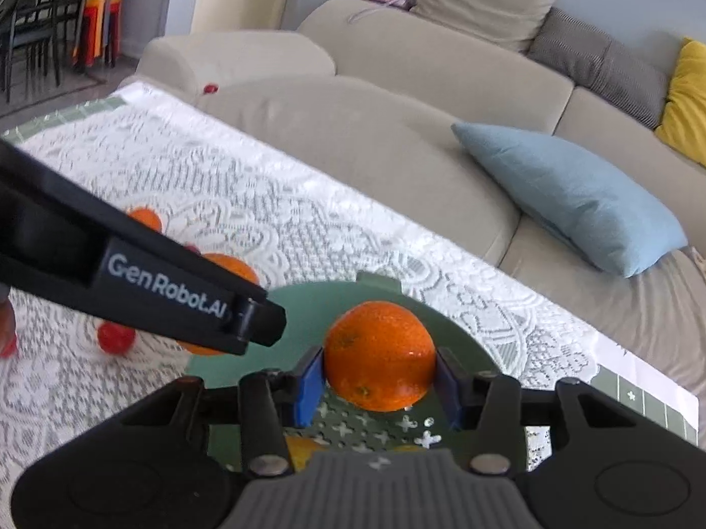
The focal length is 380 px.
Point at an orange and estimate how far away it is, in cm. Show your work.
Position in the image: (379, 349)
Edge pixels: (323, 356), (435, 356)
Size in pixels = 435 - 323 = 112 px
Physical size ≈ 4.0 cm
Depth = focal length · physical size / size in pixels = 380 · 4.0 / 112 = 13.6 cm
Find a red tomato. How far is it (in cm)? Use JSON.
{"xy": [114, 337], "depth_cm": 23.0}
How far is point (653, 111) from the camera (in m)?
0.886
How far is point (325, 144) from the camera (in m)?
0.633
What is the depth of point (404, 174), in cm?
62.5
